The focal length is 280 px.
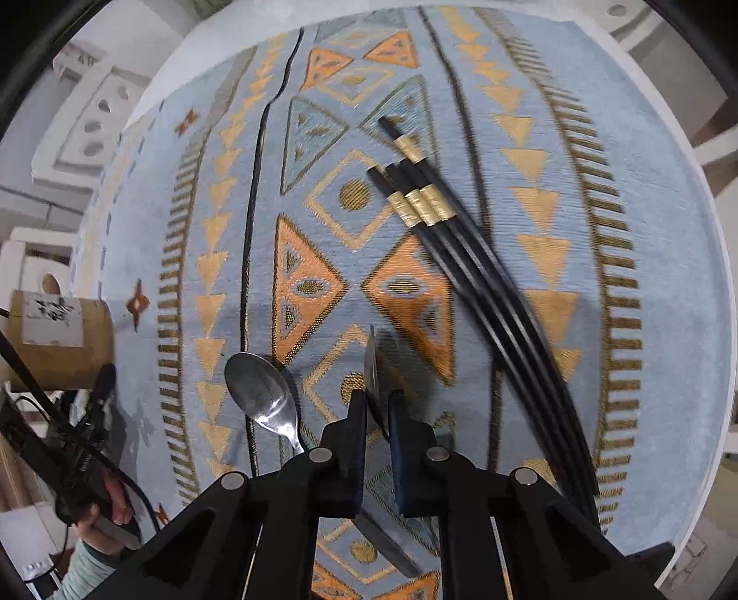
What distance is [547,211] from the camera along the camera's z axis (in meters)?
0.114

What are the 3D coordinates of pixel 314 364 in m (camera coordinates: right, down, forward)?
(-0.028, 0.019, 0.139)

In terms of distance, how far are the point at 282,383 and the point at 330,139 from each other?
5.64 inches

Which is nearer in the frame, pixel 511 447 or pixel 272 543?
pixel 272 543

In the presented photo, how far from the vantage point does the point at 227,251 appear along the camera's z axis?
0.508ft

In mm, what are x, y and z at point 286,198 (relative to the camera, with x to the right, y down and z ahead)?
(-49, -74, 147)

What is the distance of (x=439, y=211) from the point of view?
124 mm

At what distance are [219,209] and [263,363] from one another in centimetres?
11.0

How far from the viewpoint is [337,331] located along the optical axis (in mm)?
137

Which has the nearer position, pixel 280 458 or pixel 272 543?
pixel 272 543

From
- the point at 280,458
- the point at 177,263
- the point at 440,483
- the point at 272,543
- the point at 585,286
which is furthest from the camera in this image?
the point at 177,263

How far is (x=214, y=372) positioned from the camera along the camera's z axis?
15.3 centimetres

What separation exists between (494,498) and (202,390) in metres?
0.169

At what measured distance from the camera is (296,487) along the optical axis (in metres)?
0.063

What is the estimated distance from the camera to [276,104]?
6.12 inches

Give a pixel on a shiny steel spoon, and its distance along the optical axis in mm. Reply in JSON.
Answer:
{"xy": [260, 393], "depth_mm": 139}

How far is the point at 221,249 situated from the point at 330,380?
0.349 ft

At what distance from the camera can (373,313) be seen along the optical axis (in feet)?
0.437

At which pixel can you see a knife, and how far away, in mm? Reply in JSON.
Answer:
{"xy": [371, 364], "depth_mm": 126}
